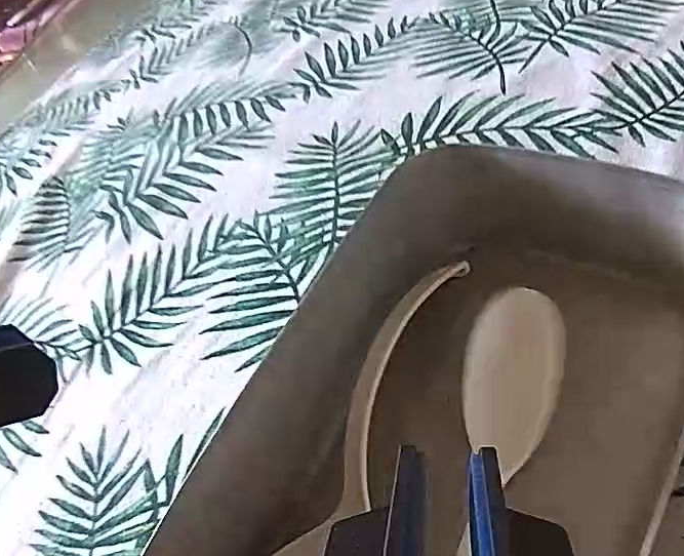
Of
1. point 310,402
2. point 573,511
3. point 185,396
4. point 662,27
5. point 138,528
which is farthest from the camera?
point 662,27

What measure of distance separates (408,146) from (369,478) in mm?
181

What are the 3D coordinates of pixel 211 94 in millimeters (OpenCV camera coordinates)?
(-97, -131, 439)

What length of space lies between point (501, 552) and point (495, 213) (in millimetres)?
167

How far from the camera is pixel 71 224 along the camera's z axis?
1.285 feet

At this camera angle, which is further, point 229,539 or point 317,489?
point 317,489

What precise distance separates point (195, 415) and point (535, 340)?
0.141 metres

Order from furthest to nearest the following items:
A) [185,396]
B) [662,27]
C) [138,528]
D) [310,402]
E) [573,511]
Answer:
[662,27] > [185,396] > [138,528] > [310,402] > [573,511]

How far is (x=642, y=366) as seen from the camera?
197 mm

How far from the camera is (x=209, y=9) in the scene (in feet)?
1.868

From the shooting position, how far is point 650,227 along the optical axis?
0.197 metres

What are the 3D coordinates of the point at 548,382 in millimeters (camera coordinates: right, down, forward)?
(66, 33, 193)

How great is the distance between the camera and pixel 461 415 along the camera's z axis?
0.212 meters

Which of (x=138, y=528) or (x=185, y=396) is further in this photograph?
(x=185, y=396)

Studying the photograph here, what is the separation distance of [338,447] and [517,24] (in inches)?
11.74

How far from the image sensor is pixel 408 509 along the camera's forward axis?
9.9 cm

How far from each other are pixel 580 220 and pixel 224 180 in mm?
212

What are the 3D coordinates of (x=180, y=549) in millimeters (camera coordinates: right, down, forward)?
(-48, 76, 165)

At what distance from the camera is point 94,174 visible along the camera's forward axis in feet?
1.383

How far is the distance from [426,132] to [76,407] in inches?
8.81

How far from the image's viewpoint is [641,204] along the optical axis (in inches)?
7.62

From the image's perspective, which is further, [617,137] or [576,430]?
[617,137]

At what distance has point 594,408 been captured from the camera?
19.4 centimetres
